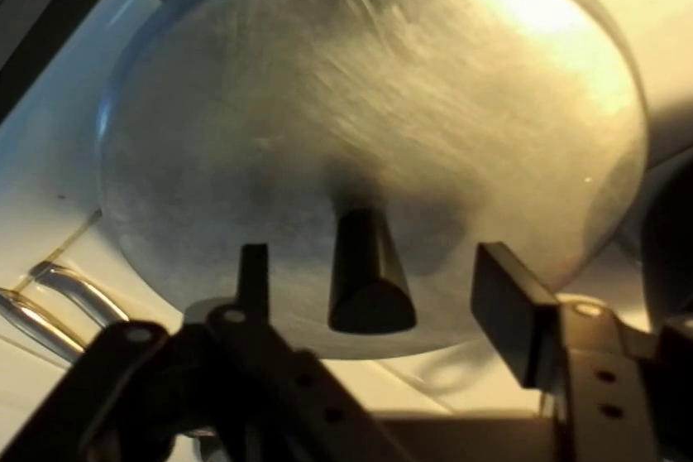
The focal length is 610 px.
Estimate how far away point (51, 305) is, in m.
0.250
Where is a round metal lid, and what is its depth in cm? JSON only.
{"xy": [377, 69], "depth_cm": 14.1}
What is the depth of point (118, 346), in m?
0.112
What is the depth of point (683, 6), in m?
0.154
